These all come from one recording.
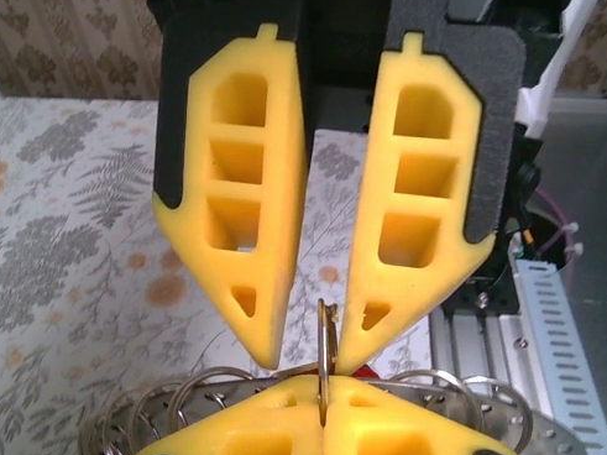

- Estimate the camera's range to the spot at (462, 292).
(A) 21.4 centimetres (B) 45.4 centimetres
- (B)
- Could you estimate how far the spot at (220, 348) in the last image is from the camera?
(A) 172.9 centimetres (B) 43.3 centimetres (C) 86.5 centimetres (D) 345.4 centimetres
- (B)
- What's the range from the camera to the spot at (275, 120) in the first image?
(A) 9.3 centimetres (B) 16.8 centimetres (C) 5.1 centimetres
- (A)
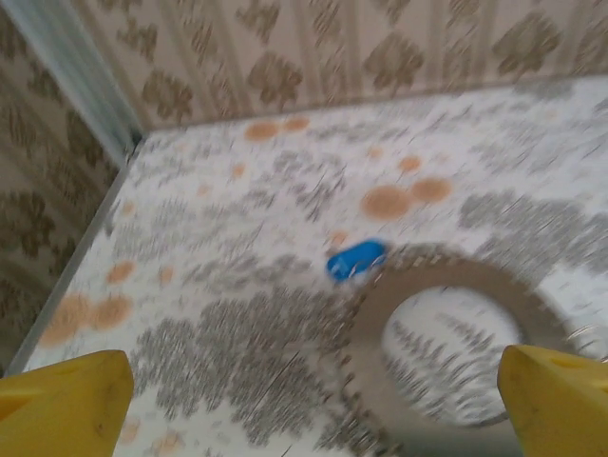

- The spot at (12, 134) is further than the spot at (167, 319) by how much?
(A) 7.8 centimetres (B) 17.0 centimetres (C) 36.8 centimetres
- (A)
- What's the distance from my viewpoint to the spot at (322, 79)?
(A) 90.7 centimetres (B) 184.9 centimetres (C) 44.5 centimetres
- (C)
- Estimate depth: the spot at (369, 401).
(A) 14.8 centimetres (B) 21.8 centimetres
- (B)
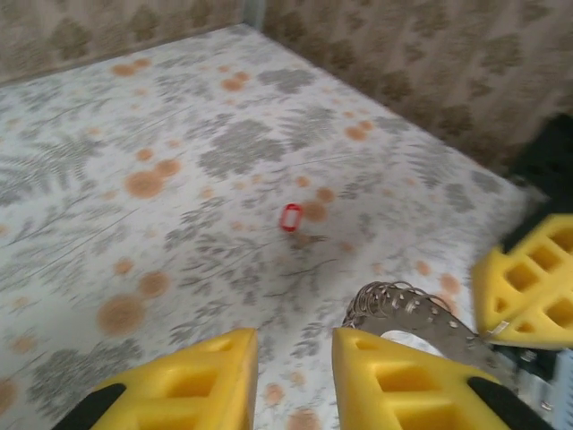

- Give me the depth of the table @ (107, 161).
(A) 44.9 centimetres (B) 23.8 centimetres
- (A)
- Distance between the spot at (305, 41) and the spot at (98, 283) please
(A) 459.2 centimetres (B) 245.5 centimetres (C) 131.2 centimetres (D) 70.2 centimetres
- (D)
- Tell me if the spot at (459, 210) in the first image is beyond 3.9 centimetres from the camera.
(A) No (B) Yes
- (B)
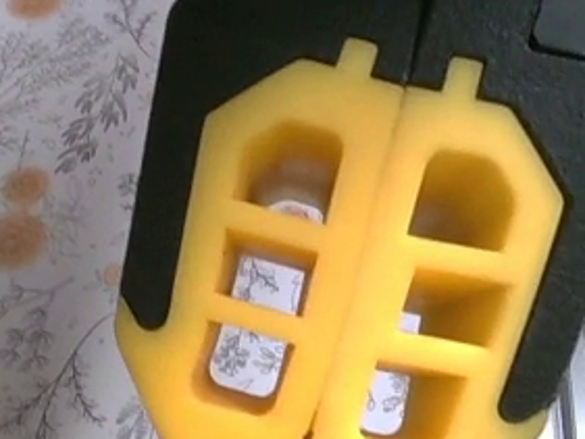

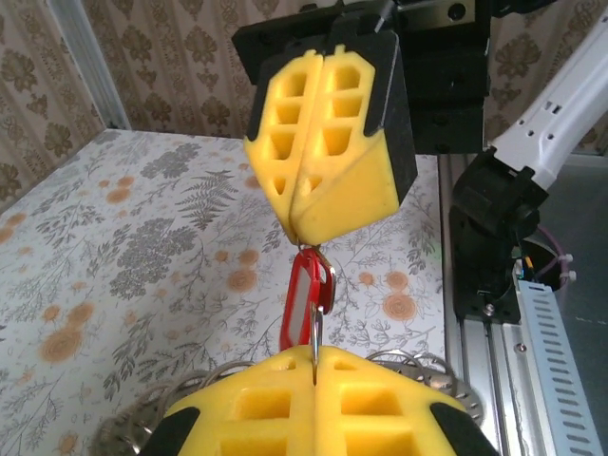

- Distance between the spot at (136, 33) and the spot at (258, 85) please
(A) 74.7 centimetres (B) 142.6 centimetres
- (A)
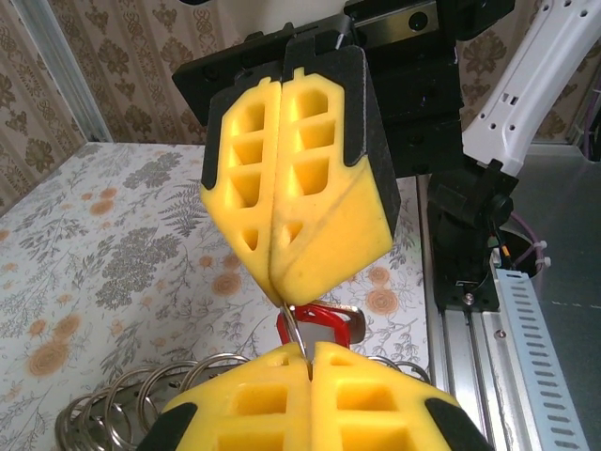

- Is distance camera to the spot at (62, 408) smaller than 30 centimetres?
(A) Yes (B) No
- (B)
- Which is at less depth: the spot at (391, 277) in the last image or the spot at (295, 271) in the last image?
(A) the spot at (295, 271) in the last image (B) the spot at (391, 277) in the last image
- (A)
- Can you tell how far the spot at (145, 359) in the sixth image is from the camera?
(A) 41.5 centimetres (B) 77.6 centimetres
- (A)
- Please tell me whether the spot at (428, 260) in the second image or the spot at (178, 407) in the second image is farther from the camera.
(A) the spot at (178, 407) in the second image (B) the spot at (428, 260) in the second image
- (B)
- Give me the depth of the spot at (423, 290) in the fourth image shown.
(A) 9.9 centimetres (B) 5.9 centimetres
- (A)
